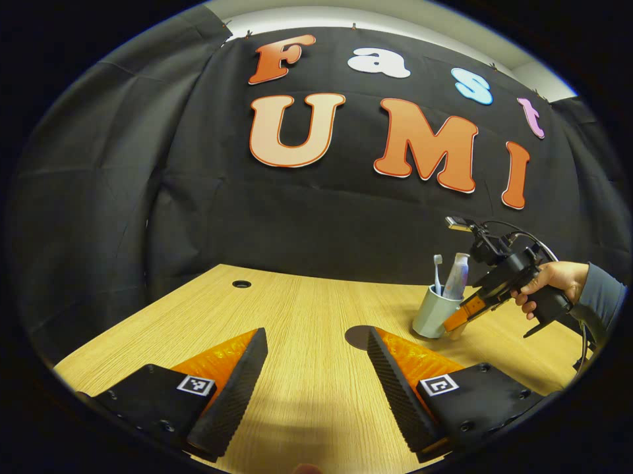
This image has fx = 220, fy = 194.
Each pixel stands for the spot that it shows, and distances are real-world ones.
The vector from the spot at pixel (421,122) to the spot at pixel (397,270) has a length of 63.1 centimetres.
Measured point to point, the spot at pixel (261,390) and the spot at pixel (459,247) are 82.5 centimetres apart.
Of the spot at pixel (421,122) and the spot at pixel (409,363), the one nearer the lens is the spot at pixel (409,363).
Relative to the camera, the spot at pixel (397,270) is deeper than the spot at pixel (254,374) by 63.5 centimetres.
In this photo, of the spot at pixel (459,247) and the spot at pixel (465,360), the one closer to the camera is the spot at pixel (465,360).
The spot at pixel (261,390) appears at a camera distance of 22.4 centimetres.
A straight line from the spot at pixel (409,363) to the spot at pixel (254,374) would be 9.3 centimetres long.
